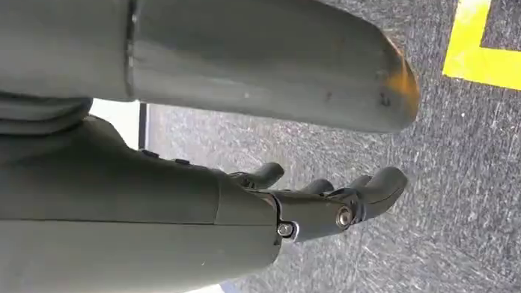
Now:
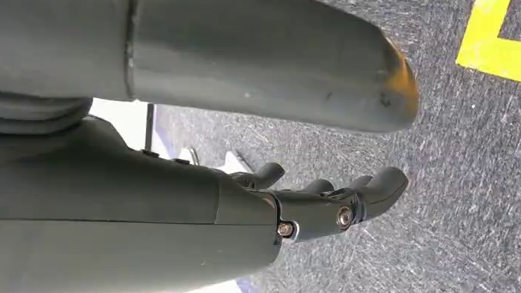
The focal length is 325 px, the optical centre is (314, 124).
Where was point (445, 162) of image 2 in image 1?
[440, 173]
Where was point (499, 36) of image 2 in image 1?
[481, 45]
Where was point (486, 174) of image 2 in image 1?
[482, 181]
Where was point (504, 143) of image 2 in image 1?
[496, 149]
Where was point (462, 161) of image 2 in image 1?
[456, 170]
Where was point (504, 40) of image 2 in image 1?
[486, 49]
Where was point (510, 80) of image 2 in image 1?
[496, 87]
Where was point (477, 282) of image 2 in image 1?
[483, 292]
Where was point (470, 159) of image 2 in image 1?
[464, 167]
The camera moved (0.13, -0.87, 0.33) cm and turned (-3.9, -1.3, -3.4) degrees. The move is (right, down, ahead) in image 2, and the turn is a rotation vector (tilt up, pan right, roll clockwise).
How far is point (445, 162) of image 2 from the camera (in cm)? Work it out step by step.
Same point in image 1: (440, 173)
Lens distortion: small
Without the rotation = (440, 173) rotated by (3.9, 1.3, 3.4) degrees = (445, 159)
Parallax in y = 159 - 162 = -3 px, too small to triangulate
Estimated depth ≈ 69.6 cm
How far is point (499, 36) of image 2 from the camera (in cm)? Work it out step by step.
Same point in image 1: (481, 45)
Lens distortion: small
Without the rotation = (481, 45) rotated by (3.9, 1.3, 3.4) degrees = (499, 31)
Parallax in y = 31 - 36 = -5 px, too small to triangulate
Estimated depth ≈ 60.3 cm
